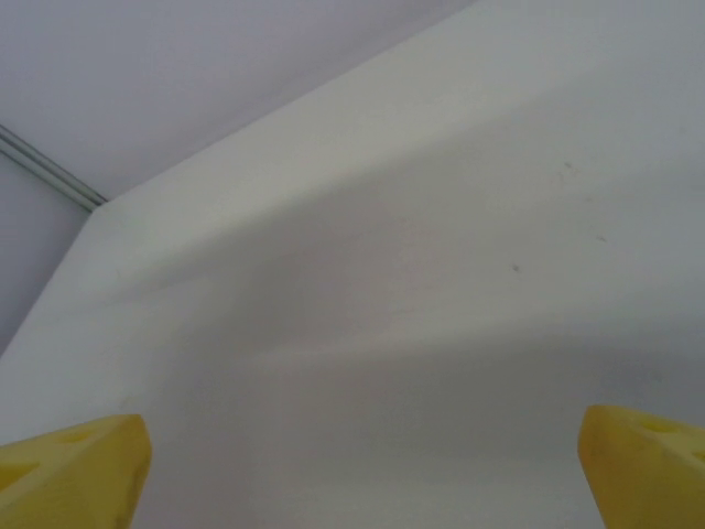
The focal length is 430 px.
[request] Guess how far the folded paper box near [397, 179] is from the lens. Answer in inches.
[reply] This photo doesn't show any folded paper box.
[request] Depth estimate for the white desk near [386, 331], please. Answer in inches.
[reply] The white desk near [386, 331] has a depth from the camera of 10.1 inches.
